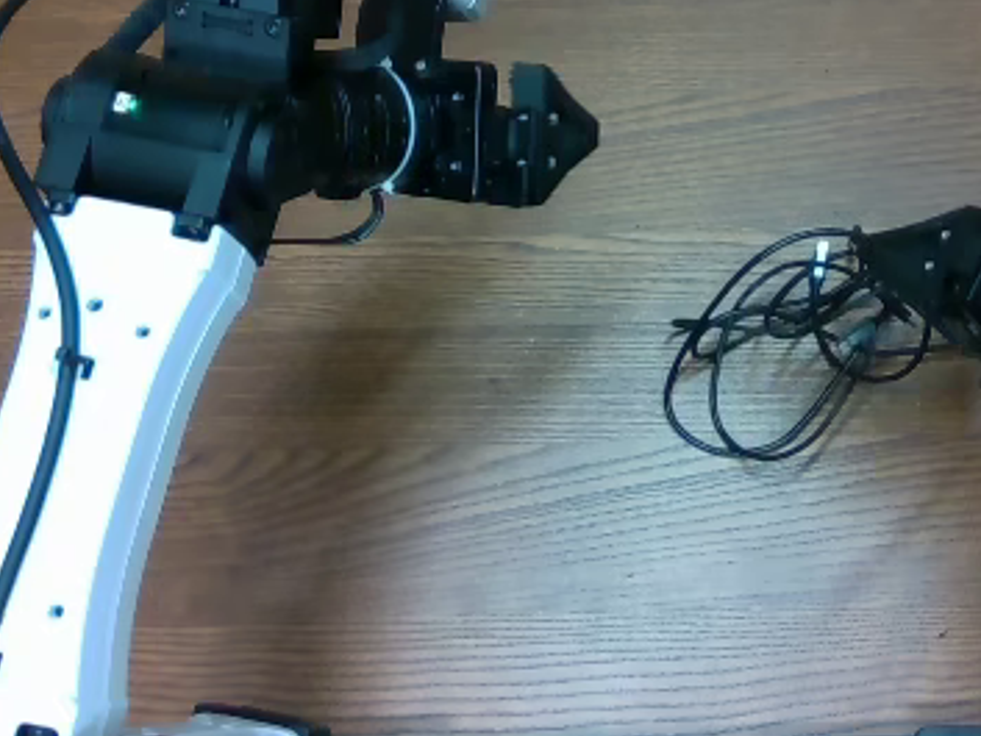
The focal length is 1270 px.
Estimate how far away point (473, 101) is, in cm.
57.6
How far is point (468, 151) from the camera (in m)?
0.580
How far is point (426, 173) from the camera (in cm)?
59.7
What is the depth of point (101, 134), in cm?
44.0
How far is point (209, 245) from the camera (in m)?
0.433
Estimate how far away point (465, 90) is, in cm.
57.8
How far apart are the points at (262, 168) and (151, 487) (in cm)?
11.7
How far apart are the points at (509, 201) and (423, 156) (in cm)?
4.5
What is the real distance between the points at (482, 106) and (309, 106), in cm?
10.9
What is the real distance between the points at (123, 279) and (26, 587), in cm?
10.2
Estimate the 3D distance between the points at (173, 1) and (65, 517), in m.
0.204
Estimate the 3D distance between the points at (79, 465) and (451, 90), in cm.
24.8
